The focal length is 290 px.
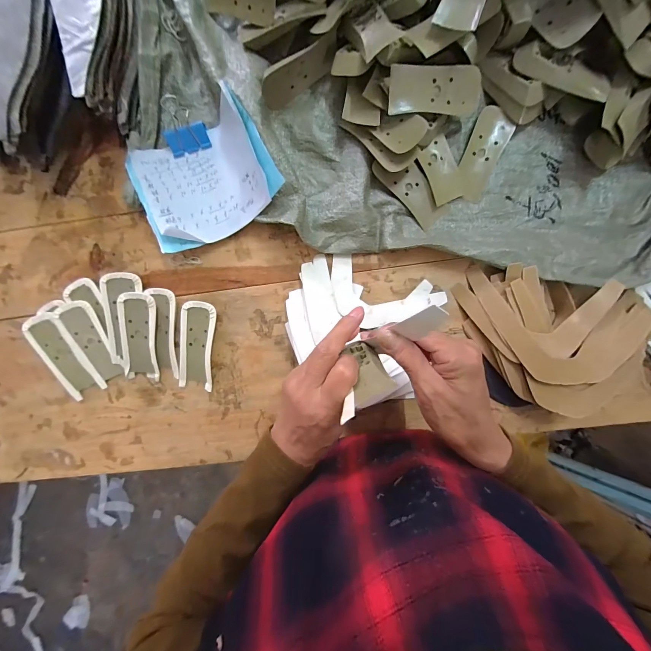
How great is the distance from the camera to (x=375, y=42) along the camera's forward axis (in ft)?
0.946

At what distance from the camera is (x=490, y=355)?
1.187 ft

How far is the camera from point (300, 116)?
0.361m

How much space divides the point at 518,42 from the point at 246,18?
0.316 m

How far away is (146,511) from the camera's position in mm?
1173

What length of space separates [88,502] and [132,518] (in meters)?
0.190

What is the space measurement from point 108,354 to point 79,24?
1.189ft

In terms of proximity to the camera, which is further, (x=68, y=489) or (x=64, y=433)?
(x=68, y=489)

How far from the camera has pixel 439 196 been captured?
0.358 meters

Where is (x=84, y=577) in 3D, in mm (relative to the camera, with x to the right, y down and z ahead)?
(-1005, 1051, 1203)

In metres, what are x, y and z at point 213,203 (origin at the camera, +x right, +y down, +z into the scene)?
(-0.146, -0.159, 0.376)

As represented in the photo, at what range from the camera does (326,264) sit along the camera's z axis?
379 mm

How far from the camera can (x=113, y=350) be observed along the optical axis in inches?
15.07

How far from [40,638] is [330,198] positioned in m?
2.082

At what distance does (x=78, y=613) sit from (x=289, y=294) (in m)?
1.830

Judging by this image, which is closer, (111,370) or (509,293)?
(509,293)

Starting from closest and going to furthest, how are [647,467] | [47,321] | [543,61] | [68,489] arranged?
[543,61], [47,321], [647,467], [68,489]

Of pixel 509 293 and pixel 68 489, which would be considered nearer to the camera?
pixel 509 293

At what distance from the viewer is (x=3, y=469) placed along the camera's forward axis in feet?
1.347

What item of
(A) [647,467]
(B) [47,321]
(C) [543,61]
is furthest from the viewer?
(A) [647,467]

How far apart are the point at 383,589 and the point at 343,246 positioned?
32.7 centimetres

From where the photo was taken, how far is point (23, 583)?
3.941 ft

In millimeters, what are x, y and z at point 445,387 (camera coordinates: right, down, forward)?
(93, 48, 222)
